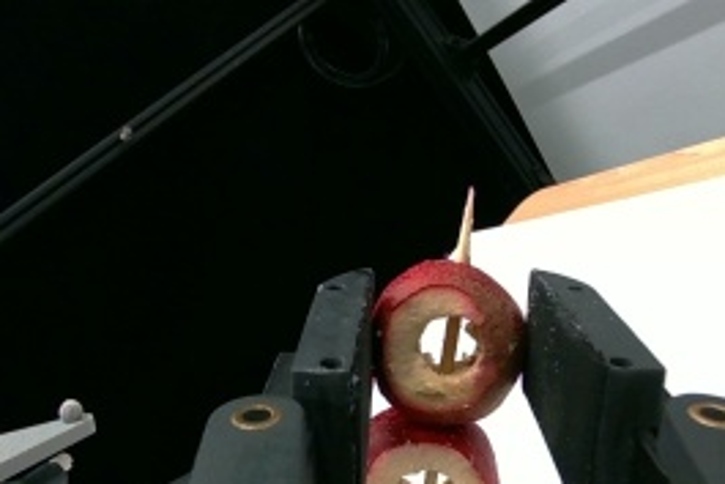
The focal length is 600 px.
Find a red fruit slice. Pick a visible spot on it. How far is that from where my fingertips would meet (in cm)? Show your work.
Where the fingertips would meet: at (448, 318), depth ≈ 11.2 cm
Red fruit slice: at (439, 291), depth ≈ 8.5 cm
Forward = object depth - fingertip depth = 8.5 - 11.2 = -2.7 cm
Right of the fingertips ≈ -0.3 cm
Down from the fingertips ≈ -0.5 cm
Distance = √(forward² + right² + down²) = √((-2.7)² + (-0.3)² + (-0.5)²) = 2.8 cm
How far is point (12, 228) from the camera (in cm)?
105.6
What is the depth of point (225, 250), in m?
1.261
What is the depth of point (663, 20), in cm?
137.7
